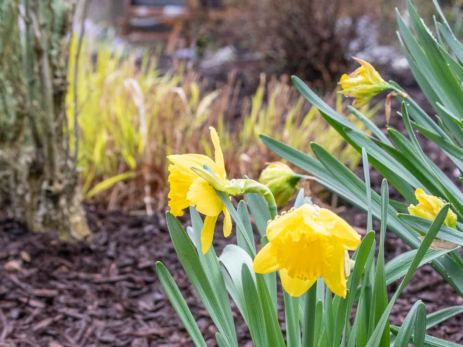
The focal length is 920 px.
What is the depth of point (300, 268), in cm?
58.2
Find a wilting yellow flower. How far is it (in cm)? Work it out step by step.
Location: (200, 189)
Endpoints: (208, 249), (211, 127)
Apparent span = sqrt((211 - 208)^2 + (249 - 127)^2) = 122 px
Physical span ≈ 8.7 cm
Depth = focal length * physical span / apparent span = 920 * 8.7 / 122 = 65.6 cm
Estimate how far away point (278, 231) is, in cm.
57.9
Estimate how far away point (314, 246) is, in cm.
57.7
